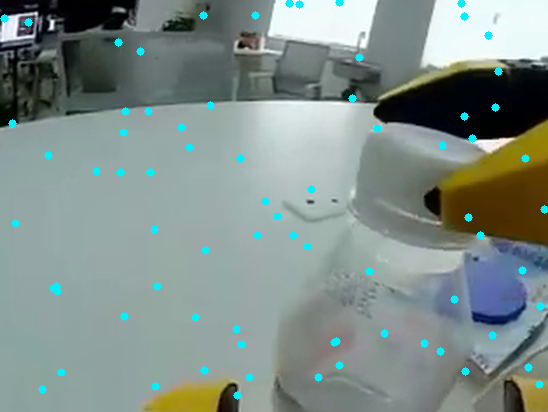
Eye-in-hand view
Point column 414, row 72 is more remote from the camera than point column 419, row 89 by 2637 mm.
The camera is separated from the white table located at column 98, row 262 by 304 mm.
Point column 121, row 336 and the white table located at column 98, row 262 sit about 94 mm from each other.
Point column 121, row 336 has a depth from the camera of 234 mm.
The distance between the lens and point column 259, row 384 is 211 mm.
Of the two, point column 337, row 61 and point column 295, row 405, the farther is point column 337, row 61.
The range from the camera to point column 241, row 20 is 4738 mm.
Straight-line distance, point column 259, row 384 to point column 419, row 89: 189 mm.
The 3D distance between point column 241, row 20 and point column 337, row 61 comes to 2430 mm.
